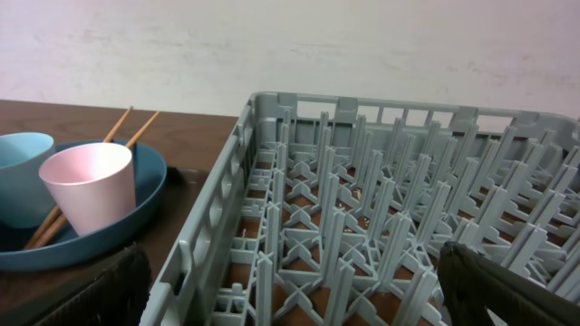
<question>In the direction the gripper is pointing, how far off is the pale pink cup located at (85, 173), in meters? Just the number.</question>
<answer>0.197</answer>
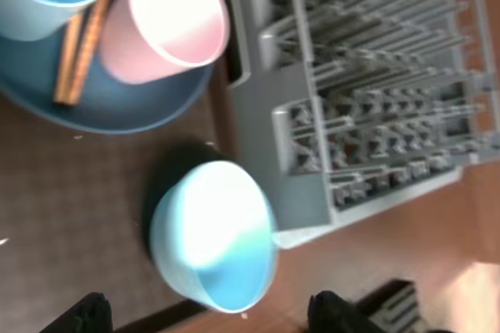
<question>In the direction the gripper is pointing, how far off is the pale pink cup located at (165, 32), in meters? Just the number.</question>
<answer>0.246</answer>
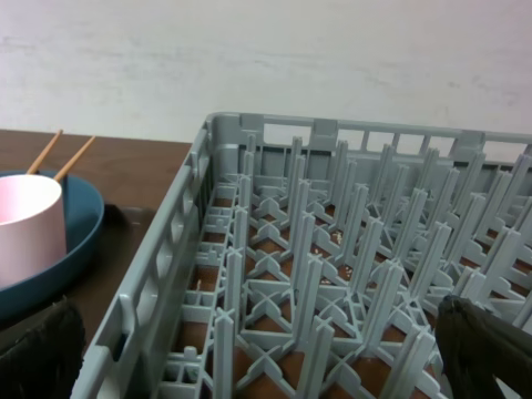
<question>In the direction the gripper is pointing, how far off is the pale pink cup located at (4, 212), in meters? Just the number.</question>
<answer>0.197</answer>
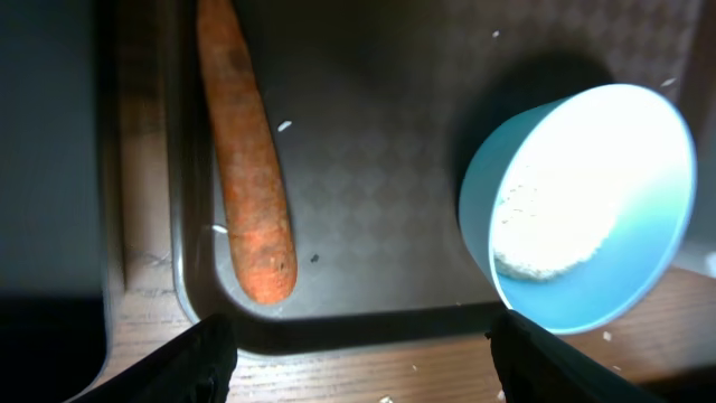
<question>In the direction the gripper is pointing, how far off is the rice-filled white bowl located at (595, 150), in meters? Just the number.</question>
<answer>0.117</answer>
